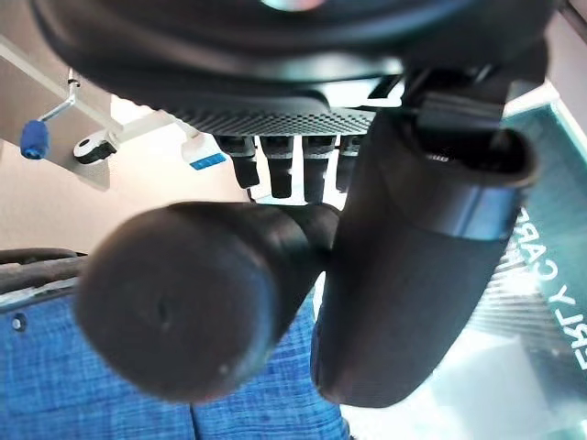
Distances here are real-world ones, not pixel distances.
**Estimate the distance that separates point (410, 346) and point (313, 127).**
Approximately 7.3 cm

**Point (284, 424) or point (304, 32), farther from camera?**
Point (284, 424)

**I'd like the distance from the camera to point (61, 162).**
Approximately 81.6 cm

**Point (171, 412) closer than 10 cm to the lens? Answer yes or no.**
No

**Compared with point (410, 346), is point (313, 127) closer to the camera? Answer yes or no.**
No

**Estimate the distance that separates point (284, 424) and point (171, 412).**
Approximately 9.7 cm

